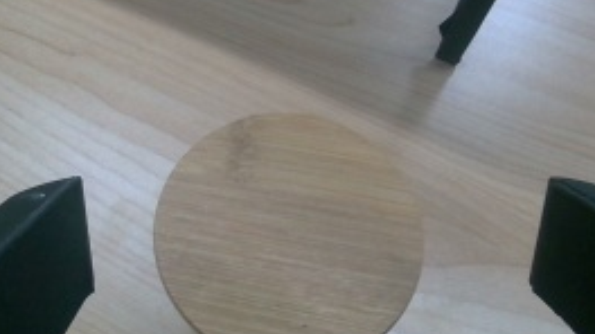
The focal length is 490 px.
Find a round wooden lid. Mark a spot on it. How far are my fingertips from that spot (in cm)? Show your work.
Where the fingertips would meet: at (308, 202), depth ≈ 11.2 cm
Round wooden lid: at (289, 233), depth ≈ 11.9 cm
Forward = object depth - fingertip depth = 11.9 - 11.2 = 0.7 cm
Right of the fingertips ≈ -0.4 cm
Down from the fingertips ≈ 0.8 cm
Straight-line distance = √(forward² + right² + down²) = √(0.7² + (-0.4)² + 0.8²) = 1.1 cm
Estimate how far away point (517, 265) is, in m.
0.213
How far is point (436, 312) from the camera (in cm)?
20.2
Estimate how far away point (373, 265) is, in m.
0.116
